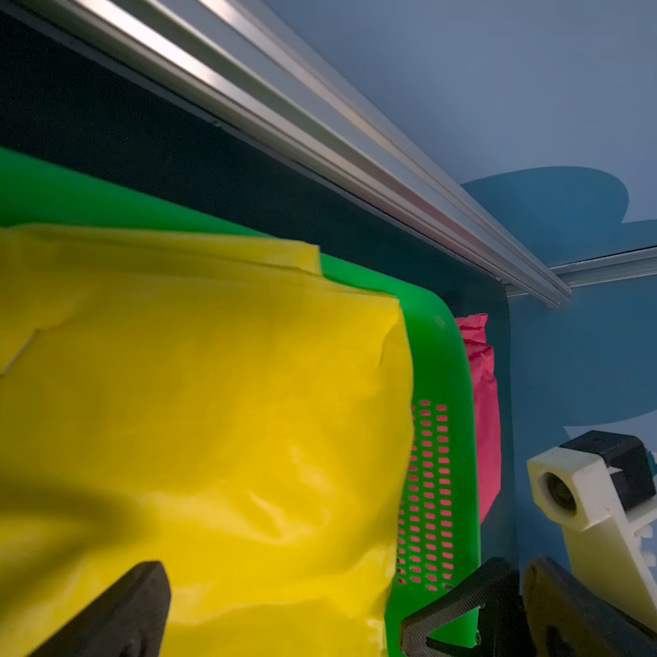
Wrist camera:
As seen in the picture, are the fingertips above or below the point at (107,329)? Below
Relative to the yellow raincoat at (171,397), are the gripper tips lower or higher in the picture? Lower
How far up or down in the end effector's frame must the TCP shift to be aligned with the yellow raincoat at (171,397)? Up by 2.0 cm
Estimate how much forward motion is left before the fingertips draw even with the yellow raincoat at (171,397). 3.5 cm
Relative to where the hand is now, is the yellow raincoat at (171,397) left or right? Left
